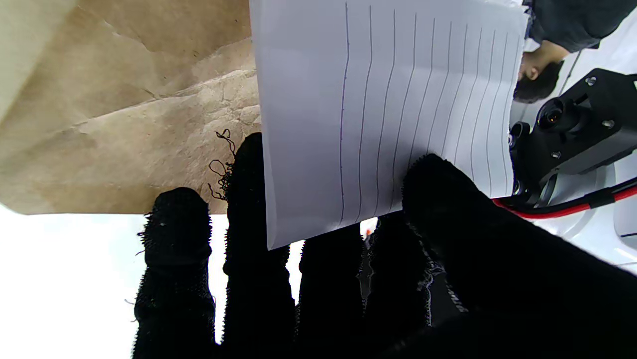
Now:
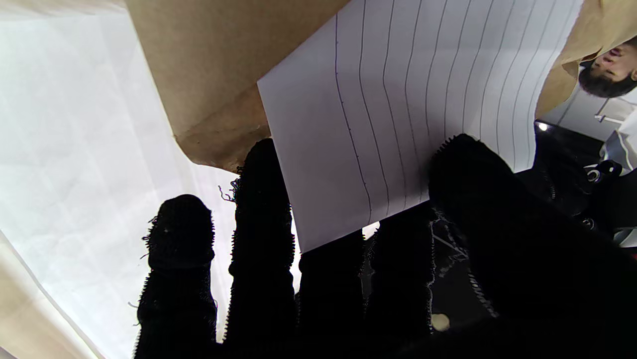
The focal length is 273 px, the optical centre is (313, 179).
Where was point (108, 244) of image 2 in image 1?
[42, 293]
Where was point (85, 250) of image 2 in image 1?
[14, 302]
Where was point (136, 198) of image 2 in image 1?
[73, 238]
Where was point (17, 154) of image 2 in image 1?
out of view
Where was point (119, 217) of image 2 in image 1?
[53, 261]
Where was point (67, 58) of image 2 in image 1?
out of view
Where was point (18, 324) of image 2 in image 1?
out of view
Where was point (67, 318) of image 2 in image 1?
out of view
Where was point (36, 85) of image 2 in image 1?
out of view
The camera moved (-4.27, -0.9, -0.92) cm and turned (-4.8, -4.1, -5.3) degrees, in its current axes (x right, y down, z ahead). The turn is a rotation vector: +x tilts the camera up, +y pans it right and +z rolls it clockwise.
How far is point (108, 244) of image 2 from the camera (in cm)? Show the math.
In image 1: (42, 293)
Lens distortion: too large to triangulate
Estimated depth ≈ 41.4 cm
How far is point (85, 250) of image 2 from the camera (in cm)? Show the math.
In image 1: (14, 302)
Lens distortion: too large to triangulate
Estimated depth ≈ 39.6 cm
